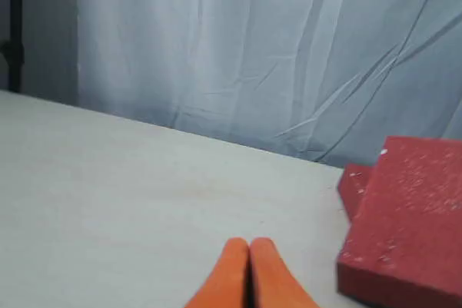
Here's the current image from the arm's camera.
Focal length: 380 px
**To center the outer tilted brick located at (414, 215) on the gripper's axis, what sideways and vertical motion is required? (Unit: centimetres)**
It's 18.2 cm right and 12.1 cm down in the gripper's frame.

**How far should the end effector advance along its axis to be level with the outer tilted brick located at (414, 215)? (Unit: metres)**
Around 0.266 m forward.

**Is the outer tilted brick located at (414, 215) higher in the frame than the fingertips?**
Yes.

